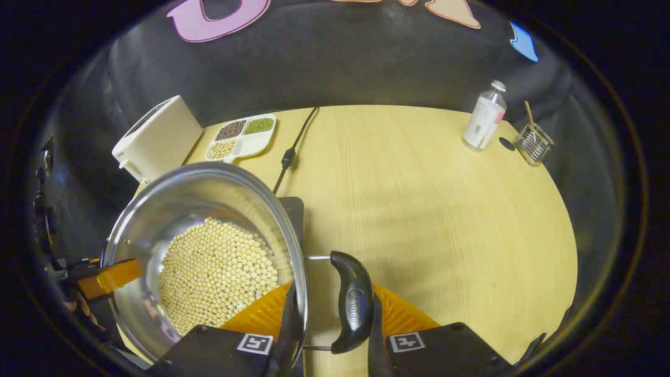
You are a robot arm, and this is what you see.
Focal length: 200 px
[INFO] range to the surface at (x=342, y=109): 0.461 meters.
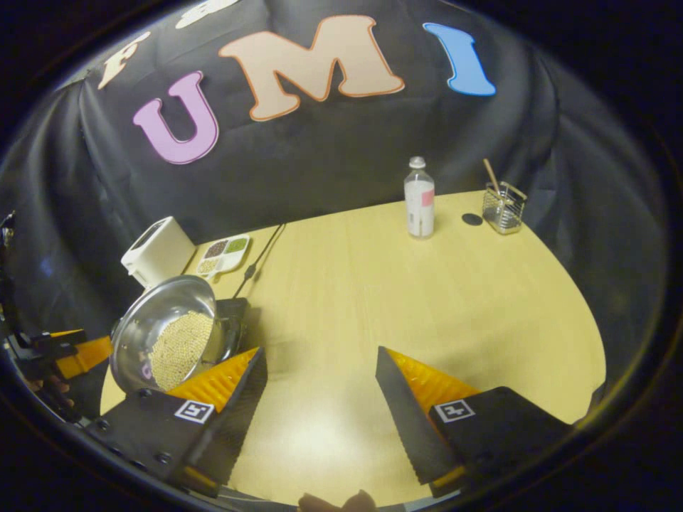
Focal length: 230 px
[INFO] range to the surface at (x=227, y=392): 0.080 meters.
